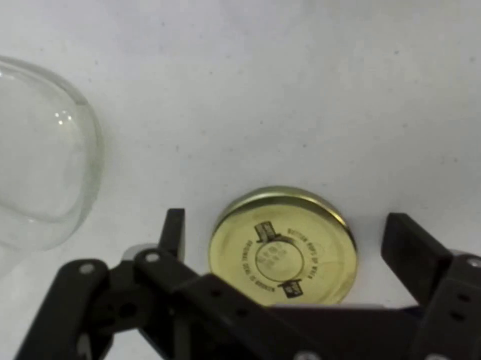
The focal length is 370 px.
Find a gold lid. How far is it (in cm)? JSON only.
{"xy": [281, 249], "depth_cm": 16.3}
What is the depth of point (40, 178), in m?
0.181
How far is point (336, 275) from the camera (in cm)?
16.3
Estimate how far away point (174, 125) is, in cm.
16.3
